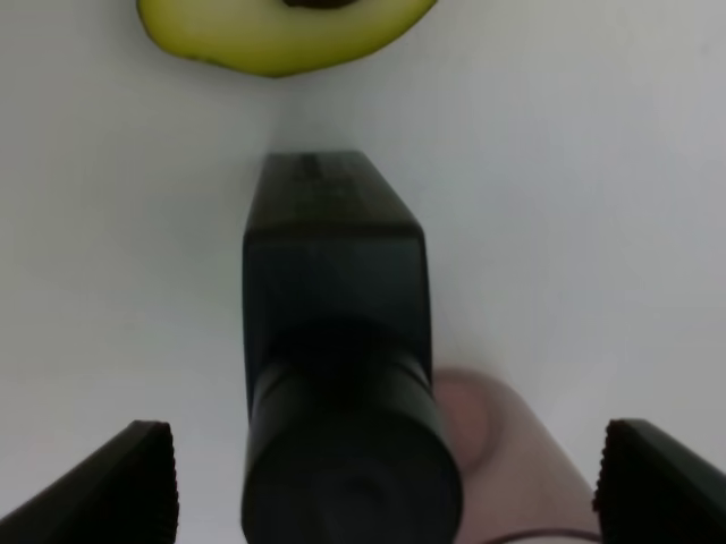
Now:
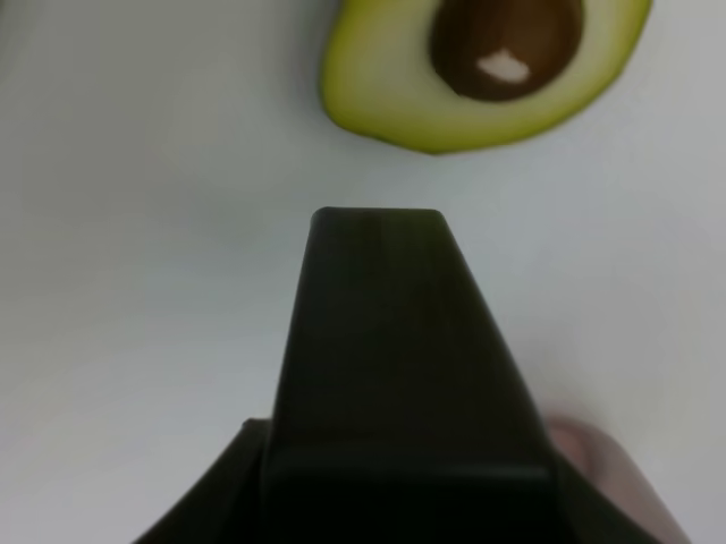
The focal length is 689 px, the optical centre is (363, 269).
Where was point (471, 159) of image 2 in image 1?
[318, 85]
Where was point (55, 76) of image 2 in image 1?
out of view
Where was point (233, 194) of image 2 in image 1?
[57, 138]
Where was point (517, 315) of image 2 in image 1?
hidden
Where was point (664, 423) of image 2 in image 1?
[560, 368]
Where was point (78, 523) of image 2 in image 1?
out of view
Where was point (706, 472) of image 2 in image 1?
[613, 419]
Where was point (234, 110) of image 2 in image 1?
[47, 41]
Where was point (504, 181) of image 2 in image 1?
[357, 109]
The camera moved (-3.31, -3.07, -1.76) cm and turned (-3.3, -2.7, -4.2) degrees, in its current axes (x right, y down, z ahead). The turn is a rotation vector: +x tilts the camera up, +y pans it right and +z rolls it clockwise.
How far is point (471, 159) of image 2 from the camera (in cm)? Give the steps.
In image 1: (318, 85)
Lens distortion: small
With the camera's turn undone = (318, 85) rotated by (3.3, 2.7, 4.2) degrees = (365, 40)
Disparity in y = 40 - 159 = -119 px
Pixels from centre = 40 - 269 = -229 px
Depth = (focal length × move down - pixels from centre × move ahead) / disparity = (689 × (-3.07) - (-229) × (-1.76)) / (-119) = (-2115.23 - 403.04) / (-119) = -2518.27 / (-119) = 21.2 cm
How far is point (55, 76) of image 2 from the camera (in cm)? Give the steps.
In image 1: out of view, so can't triangulate
Estimated depth ≈ 19.9 cm
